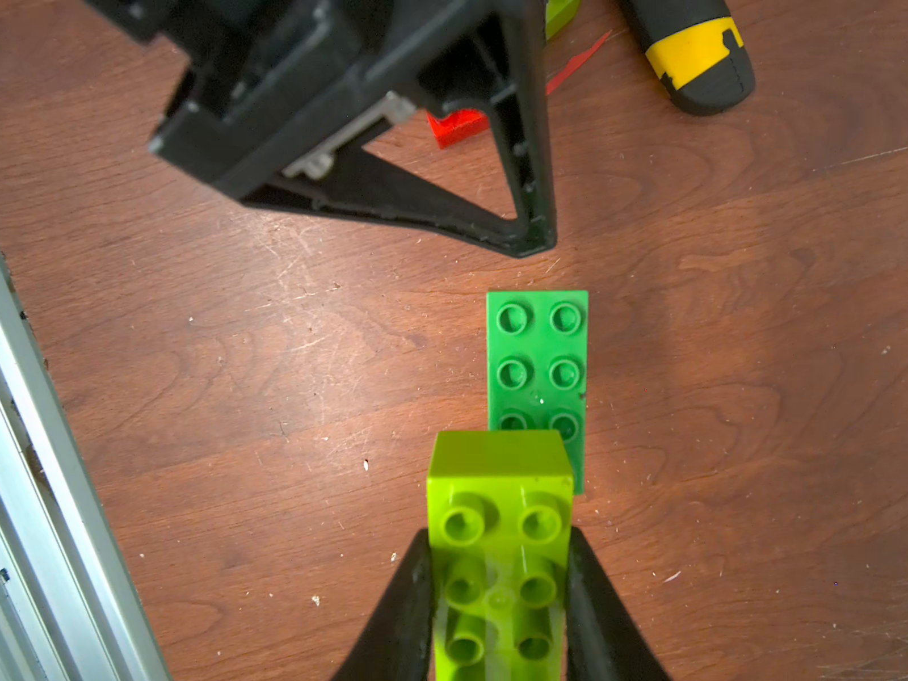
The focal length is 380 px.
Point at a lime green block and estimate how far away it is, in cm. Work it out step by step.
Position in the image: (499, 488)
Opposite edges: (431, 555), (567, 555)
Size in the image = 567 - 431 = 136 px
Actual size ≈ 3.0 cm
Distance from the camera = focal length × actual size / size in the image = 380 × 3.0 / 136 = 8.4 cm
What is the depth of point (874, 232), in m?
0.214
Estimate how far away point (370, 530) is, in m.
0.234
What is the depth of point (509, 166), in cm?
8.3
